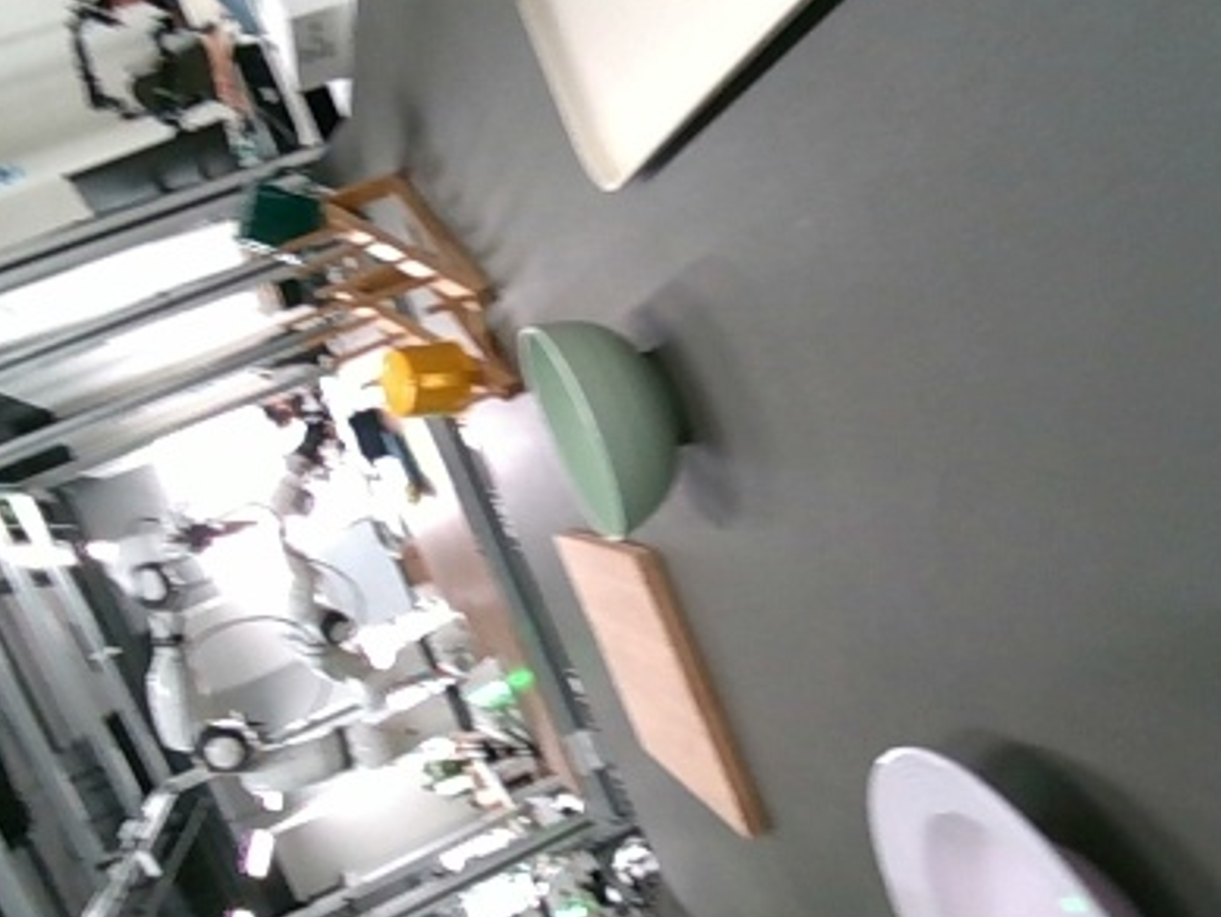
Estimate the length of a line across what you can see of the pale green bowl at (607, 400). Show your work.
Actual size ≈ 11.2 cm
Edge pixels: (573, 325), (654, 509)
Apparent size = √((654 - 573)² + (509 - 325)²) = 201 px
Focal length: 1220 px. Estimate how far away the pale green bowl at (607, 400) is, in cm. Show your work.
Distance = focal length · actual size / apparent size = 1220 · 11.2 / 201 = 68.0 cm
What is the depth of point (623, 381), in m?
0.662
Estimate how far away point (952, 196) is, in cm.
34.7
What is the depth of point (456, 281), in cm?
108.9
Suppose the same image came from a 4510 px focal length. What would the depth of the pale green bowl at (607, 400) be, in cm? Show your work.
Distance = focal length · actual size / apparent size = 4510 · 11.2 / 201 = 251.3 cm
